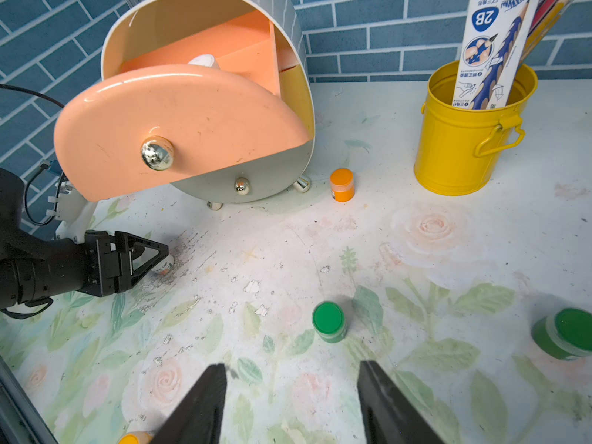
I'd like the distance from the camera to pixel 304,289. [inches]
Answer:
12.4 in
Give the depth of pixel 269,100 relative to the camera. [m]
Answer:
0.175 m
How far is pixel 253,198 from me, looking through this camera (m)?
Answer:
0.390 m
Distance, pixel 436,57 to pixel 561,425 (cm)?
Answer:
51.4 cm
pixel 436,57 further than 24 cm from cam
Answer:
yes
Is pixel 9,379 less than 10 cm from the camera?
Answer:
no
